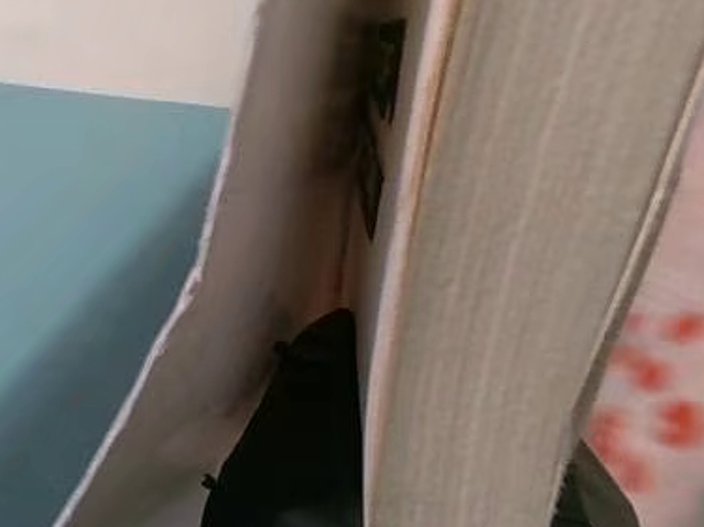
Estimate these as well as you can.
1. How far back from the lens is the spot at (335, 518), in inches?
2.7 in
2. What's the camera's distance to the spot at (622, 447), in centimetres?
49.6 cm
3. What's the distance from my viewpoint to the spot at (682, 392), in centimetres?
48.6 cm
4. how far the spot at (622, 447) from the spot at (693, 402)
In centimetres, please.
5.3 cm
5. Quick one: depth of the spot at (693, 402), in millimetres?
474 mm
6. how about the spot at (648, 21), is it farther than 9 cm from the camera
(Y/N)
N
